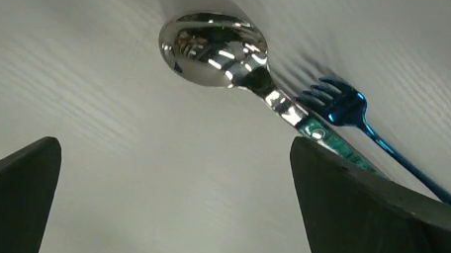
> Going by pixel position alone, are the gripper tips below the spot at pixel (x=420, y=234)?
No.
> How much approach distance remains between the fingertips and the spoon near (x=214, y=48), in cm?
Along the gripper's pointing direction, the spoon near (x=214, y=48) lies ahead of the fingertips by 4.8 centimeters.
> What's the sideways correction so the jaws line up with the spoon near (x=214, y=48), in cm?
Measured left/right from the fingertips, the spoon near (x=214, y=48) sits 1.8 centimeters to the right.
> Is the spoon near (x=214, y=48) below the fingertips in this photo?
No.
